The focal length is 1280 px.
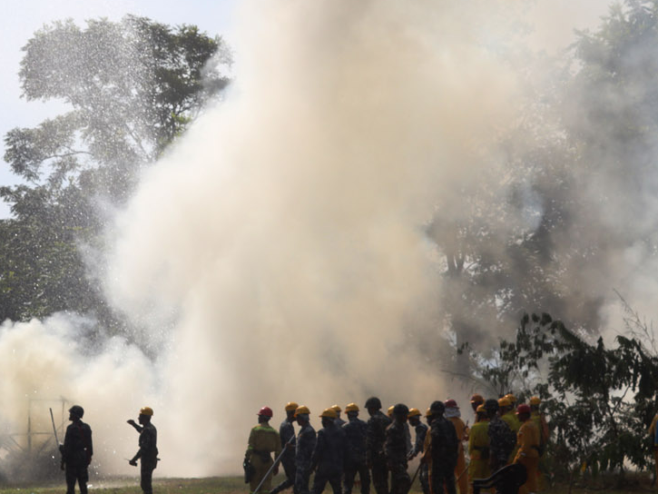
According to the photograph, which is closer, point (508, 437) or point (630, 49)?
point (508, 437)

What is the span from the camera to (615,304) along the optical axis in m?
39.7

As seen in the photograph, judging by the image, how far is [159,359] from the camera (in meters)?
40.5

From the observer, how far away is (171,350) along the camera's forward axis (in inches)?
1561

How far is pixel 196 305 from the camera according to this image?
37863 millimetres

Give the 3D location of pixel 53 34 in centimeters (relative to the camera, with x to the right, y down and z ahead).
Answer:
(-1241, -959, 5662)

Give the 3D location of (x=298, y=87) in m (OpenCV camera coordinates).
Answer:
(-0.89, -4.60, 36.82)

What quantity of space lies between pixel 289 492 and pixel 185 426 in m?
11.4

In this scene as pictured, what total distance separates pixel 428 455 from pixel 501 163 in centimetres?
1988

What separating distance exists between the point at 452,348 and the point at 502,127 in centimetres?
715

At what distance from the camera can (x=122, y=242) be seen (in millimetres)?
41572

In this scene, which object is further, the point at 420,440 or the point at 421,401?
the point at 421,401

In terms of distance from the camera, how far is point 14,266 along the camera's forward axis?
2061 inches

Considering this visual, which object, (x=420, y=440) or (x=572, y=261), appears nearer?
(x=420, y=440)

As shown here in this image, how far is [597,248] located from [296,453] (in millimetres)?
20762

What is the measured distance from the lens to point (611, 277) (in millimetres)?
39496

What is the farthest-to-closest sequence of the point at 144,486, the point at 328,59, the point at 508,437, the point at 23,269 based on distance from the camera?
the point at 23,269 → the point at 328,59 → the point at 144,486 → the point at 508,437

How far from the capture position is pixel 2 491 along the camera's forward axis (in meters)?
26.7

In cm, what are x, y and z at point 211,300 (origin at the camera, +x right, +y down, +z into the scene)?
(-347, 156, 3746)

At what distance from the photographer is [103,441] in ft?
120

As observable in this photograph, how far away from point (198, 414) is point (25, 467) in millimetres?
5647

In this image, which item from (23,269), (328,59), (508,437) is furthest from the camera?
(23,269)

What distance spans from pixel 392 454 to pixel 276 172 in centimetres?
1763
